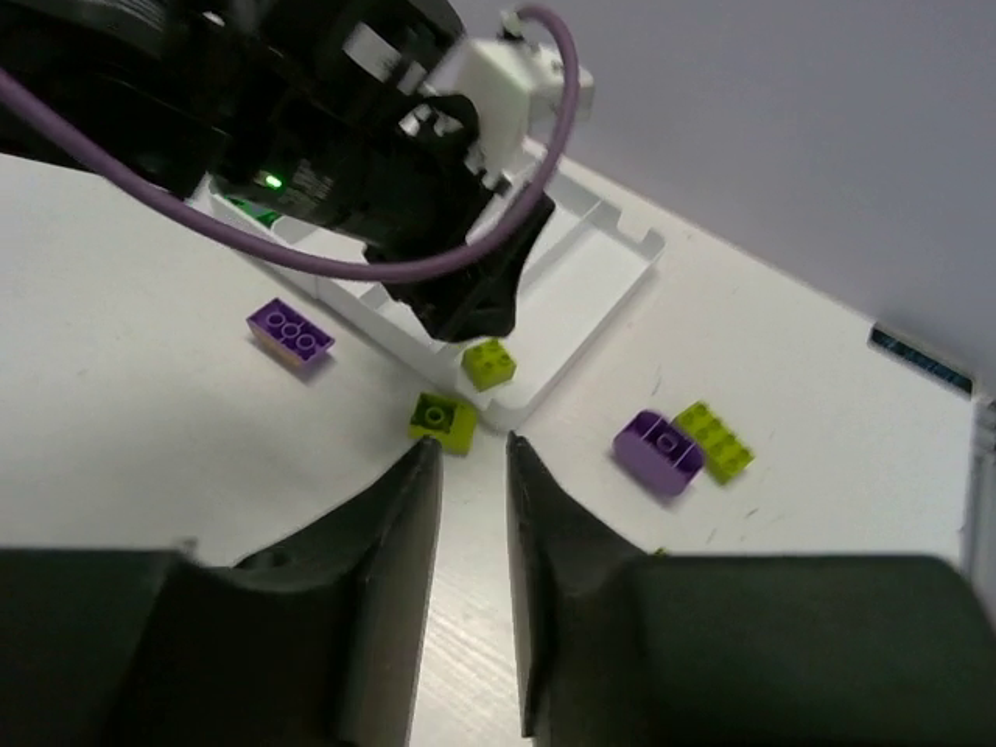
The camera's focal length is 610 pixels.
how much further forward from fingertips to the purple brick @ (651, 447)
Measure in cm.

16.3 cm

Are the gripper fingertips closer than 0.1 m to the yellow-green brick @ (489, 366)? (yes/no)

No

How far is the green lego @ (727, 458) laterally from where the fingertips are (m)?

0.185 m right

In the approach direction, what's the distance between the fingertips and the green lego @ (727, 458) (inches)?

6.9 in

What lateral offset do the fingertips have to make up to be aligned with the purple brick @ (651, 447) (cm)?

11.7 cm right

